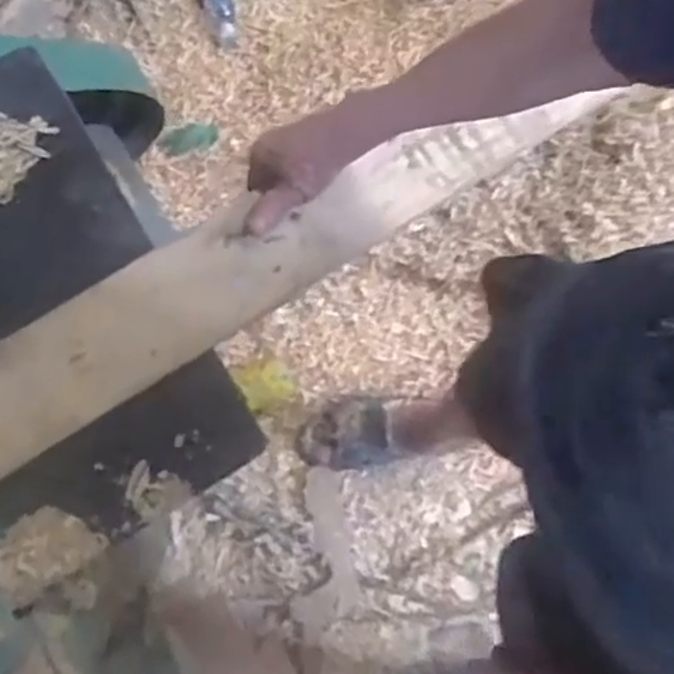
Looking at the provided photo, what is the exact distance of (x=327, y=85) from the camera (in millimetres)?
1349

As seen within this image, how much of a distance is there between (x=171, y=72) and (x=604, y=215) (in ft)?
2.498

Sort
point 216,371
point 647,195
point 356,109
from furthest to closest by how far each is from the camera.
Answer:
point 647,195, point 216,371, point 356,109

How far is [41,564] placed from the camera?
2.158 feet

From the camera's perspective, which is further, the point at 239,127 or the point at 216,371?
the point at 239,127

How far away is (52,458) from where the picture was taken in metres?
0.655

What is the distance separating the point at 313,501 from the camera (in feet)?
4.309

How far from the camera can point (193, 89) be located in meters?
1.355

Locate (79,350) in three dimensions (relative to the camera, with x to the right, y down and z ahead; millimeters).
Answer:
(-219, 12, 657)

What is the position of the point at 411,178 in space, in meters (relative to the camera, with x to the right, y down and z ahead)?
(0.066, -0.147, 0.728)

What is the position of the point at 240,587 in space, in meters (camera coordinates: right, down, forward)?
(-0.155, 0.371, 1.278)

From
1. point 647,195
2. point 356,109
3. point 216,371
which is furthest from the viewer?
point 647,195

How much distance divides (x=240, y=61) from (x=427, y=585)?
2.985 ft

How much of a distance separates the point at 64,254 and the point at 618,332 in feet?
1.504

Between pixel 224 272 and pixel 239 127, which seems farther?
pixel 239 127

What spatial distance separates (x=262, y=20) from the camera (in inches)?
54.41

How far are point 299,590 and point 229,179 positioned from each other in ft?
2.158

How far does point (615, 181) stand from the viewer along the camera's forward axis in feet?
4.045

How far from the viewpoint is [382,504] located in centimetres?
132.5

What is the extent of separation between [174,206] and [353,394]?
0.427 m

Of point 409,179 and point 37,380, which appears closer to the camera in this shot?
point 37,380

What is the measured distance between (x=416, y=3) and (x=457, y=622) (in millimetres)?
999

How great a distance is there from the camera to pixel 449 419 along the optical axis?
51.43 inches
